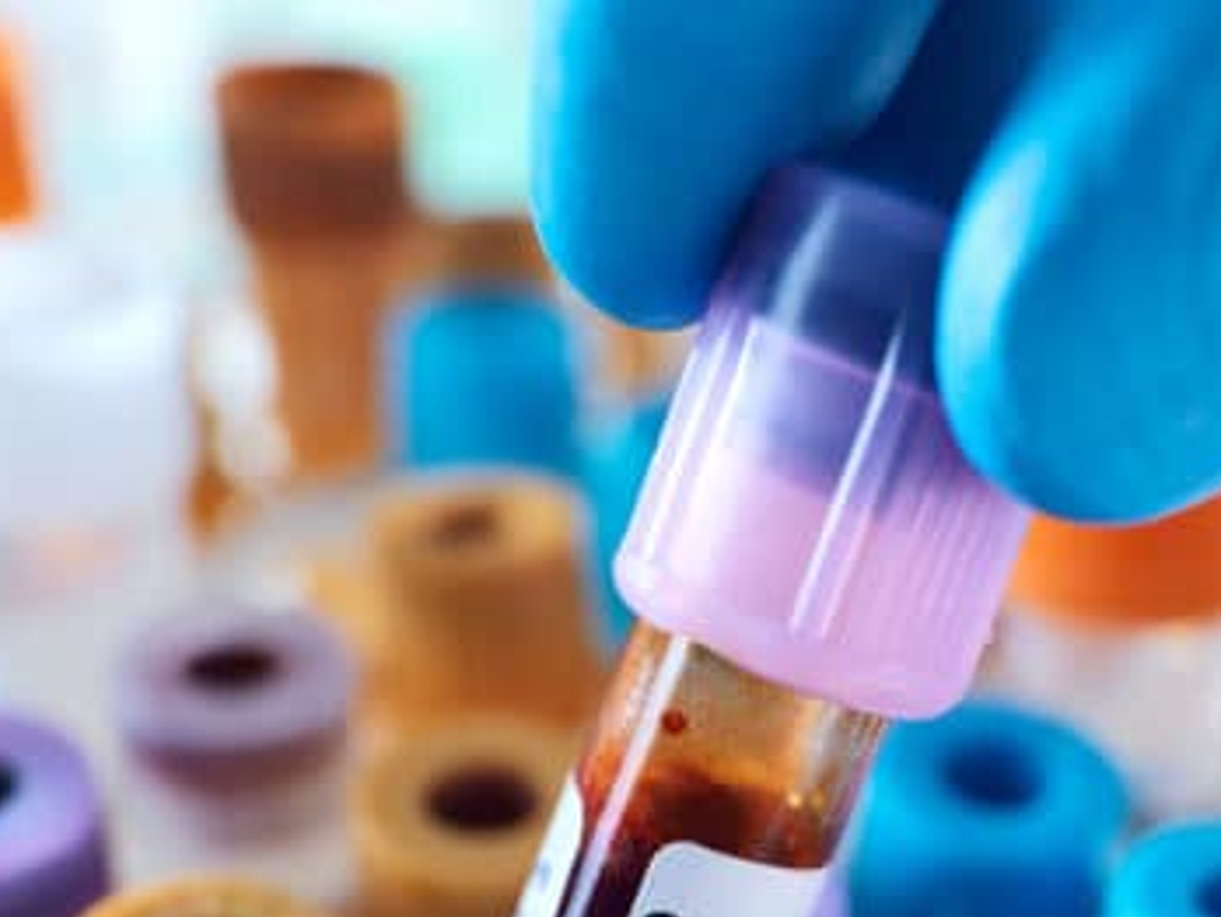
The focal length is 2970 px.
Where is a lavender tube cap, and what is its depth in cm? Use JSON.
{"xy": [823, 463], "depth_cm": 12.1}
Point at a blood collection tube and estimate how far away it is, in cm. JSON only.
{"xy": [690, 813], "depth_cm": 13.3}
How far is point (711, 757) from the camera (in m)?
0.13
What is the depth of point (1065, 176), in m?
0.12
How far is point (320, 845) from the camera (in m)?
0.19
